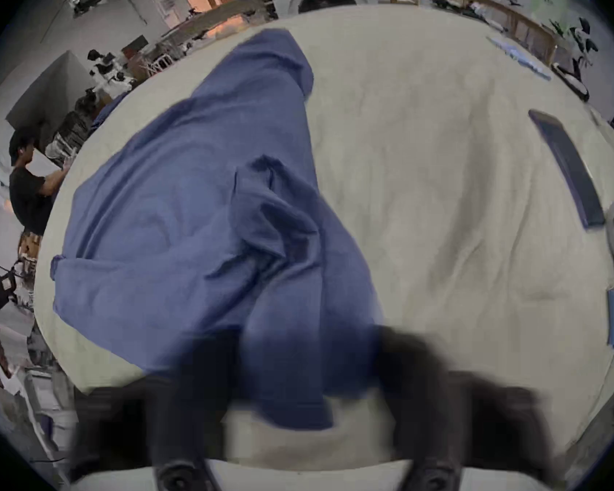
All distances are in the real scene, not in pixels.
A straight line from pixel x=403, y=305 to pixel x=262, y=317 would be 3.3 inches long.
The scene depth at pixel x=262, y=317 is 3.5 inches.
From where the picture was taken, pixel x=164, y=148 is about 8.4 inches away.
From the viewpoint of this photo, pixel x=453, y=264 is 4.4 inches away.
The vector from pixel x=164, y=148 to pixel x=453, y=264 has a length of 13.1 inches.
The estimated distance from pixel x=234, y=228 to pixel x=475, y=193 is 6.8 inches.
